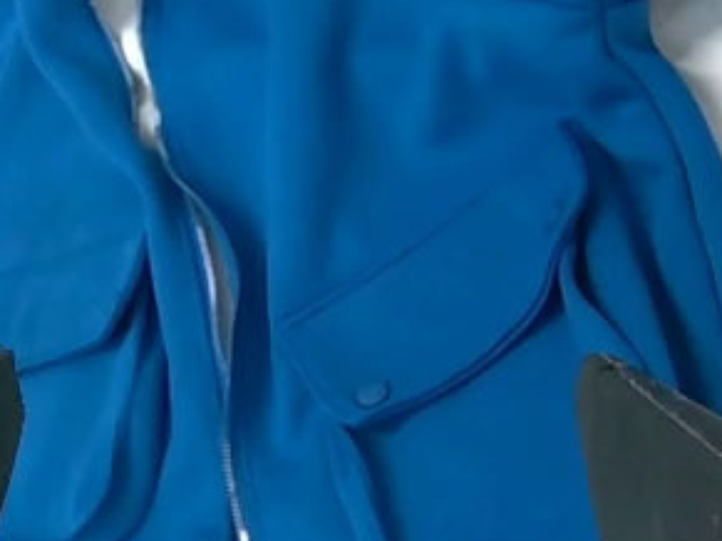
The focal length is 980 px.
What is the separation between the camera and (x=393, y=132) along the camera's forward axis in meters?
0.464

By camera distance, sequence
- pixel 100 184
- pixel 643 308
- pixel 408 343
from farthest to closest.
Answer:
pixel 100 184, pixel 408 343, pixel 643 308

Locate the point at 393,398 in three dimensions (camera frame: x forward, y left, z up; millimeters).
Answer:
(429, -14, -56)

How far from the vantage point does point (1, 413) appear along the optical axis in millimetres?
140

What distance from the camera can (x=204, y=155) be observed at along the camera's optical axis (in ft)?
1.707

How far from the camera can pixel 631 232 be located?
0.382 metres

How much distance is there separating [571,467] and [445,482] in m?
0.057

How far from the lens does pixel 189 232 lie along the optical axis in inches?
20.24

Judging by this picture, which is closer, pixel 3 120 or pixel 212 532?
pixel 212 532

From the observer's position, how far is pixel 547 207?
0.408 metres

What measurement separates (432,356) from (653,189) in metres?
0.117

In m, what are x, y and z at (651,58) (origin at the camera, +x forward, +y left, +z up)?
(0.390, -0.116, 0.085)

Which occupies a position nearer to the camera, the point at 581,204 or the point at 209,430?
the point at 581,204

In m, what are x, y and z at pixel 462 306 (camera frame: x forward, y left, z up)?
(0.426, -0.044, -0.016)

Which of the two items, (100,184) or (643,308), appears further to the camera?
(100,184)

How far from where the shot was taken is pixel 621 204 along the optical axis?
1.269 feet

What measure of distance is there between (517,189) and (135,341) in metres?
0.225

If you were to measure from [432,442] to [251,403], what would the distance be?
0.101 metres

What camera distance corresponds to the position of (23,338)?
58.3 cm

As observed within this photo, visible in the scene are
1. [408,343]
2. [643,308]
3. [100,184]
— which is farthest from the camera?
[100,184]

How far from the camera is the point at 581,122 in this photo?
0.404m

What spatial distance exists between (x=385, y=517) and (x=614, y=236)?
0.504 ft

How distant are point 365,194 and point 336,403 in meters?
0.100
